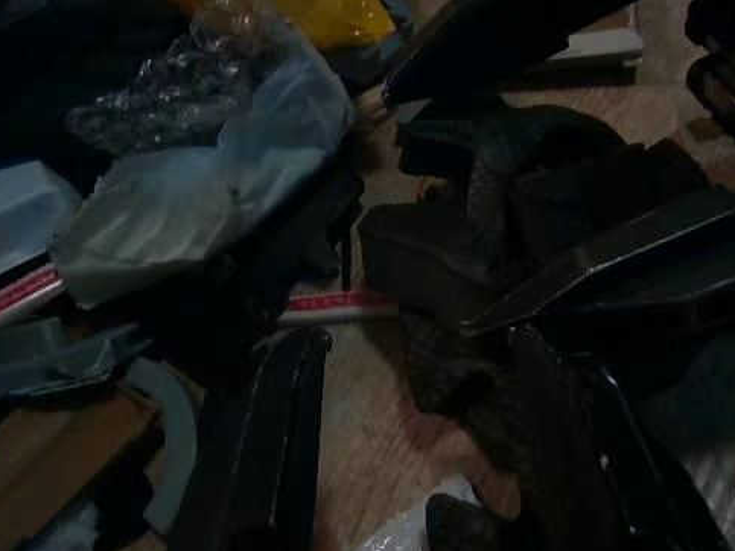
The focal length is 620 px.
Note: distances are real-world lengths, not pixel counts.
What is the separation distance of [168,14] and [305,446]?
190mm

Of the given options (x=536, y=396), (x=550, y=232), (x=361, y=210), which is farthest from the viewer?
(x=361, y=210)

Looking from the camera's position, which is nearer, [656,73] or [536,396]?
[536,396]

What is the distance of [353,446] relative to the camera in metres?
0.175

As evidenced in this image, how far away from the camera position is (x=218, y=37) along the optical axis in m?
0.186

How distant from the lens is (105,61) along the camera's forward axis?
0.693 ft

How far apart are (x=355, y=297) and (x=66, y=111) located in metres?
0.109

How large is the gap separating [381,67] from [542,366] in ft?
0.591

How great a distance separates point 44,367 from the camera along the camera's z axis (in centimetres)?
17.7

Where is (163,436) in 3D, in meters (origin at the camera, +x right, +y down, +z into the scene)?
(-0.059, 0.046, 0.183)

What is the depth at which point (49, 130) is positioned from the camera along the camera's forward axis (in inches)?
7.66

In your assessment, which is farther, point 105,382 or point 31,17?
point 31,17

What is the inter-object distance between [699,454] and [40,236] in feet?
0.619

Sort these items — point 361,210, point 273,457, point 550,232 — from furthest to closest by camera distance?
point 361,210
point 550,232
point 273,457

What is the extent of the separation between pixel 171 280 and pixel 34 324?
0.040m

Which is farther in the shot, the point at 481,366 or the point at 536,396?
the point at 481,366

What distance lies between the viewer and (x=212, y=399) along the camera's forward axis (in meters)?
0.188

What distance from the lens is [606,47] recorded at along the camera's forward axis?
22.5 cm

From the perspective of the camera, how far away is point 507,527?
14.6cm

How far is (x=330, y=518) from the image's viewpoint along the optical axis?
16.6cm

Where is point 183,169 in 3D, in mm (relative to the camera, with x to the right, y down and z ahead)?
(-54, -31, 183)

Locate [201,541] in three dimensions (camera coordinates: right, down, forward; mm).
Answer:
(-18, 28, 68)

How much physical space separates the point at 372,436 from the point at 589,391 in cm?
9.8
